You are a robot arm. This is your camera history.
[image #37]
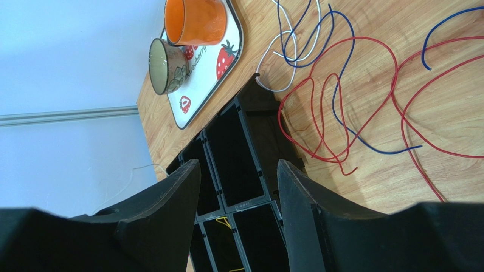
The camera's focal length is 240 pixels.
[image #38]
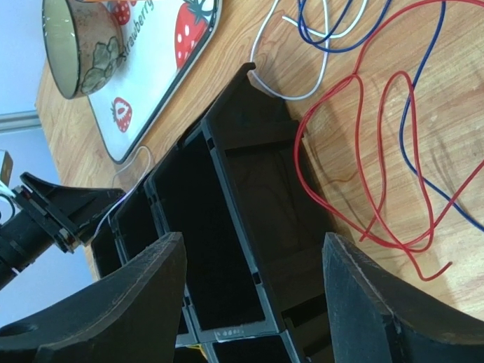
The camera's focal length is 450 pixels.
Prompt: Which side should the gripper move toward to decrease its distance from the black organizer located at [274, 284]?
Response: Right.

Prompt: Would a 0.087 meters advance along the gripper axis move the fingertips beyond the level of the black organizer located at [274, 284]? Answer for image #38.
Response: Yes.

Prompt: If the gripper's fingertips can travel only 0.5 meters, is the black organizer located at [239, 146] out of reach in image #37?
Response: No.

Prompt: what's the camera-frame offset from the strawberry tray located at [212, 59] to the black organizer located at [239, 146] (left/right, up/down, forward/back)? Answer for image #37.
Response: 0.054 meters right, 0.175 meters down, 0.064 meters back.

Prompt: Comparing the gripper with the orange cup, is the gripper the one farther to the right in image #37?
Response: Yes.

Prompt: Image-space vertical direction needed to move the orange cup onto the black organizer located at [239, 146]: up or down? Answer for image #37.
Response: Down.

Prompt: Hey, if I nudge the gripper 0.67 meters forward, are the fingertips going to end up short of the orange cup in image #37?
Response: No.

